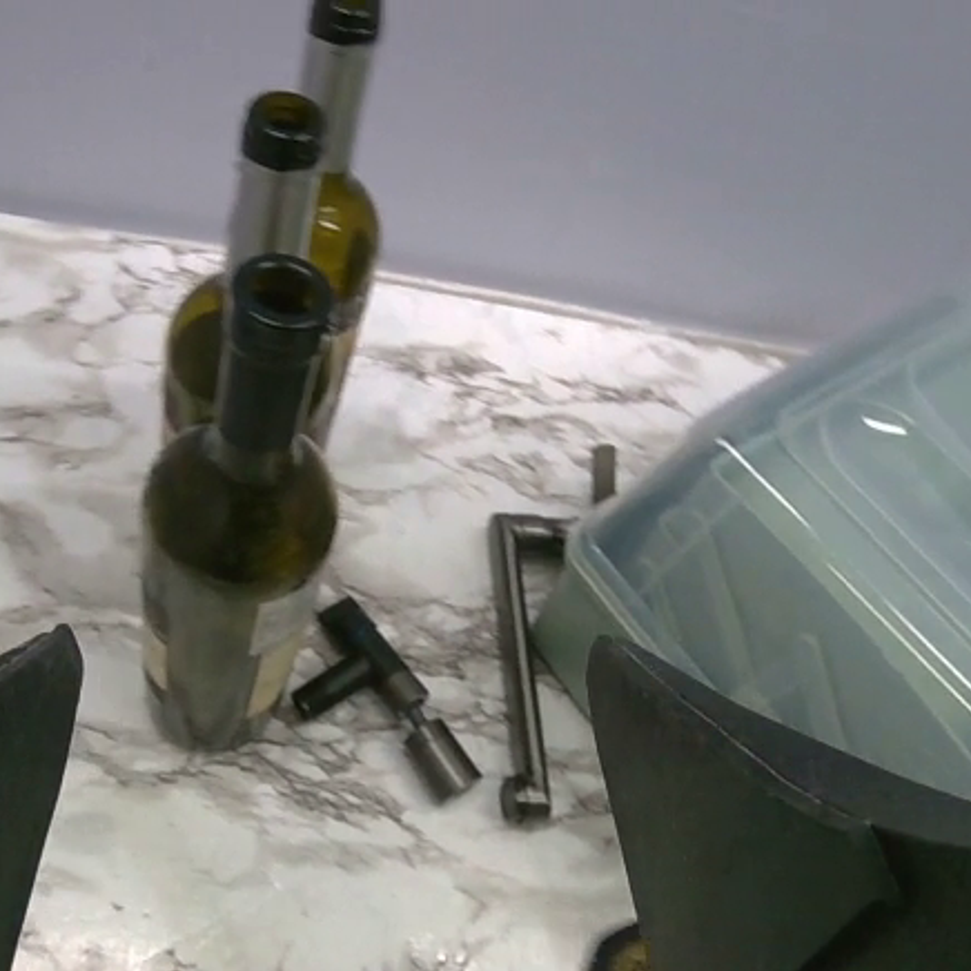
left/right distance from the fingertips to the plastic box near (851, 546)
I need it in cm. 20.0cm right.
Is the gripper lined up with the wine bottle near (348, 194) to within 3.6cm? Nope.
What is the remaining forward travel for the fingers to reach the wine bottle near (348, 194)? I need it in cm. 29.2cm.
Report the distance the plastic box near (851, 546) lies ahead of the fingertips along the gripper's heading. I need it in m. 0.142m.
